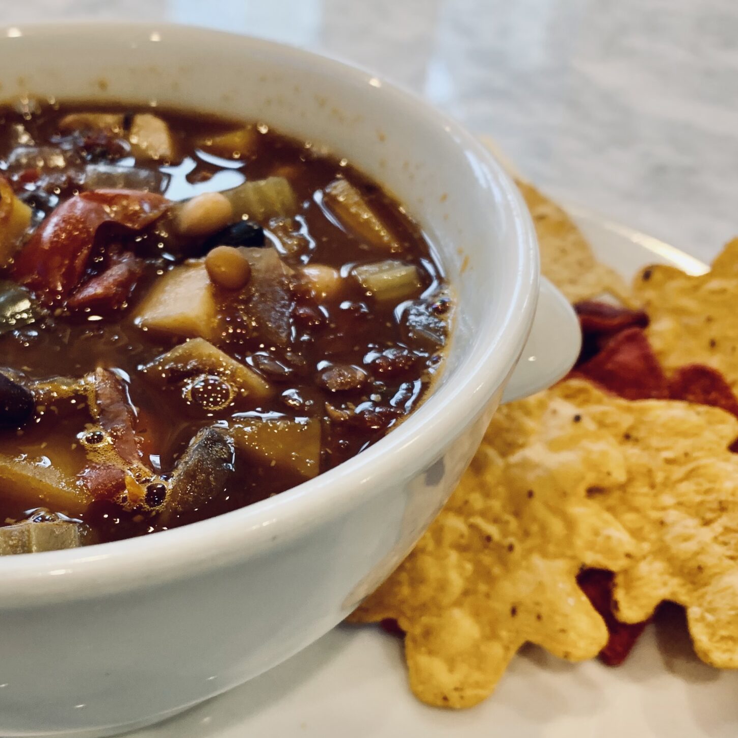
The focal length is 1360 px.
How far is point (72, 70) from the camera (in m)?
0.235
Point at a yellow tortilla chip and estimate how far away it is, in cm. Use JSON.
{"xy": [509, 553], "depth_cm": 18.5}
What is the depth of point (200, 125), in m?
0.234
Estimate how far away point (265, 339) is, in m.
0.184
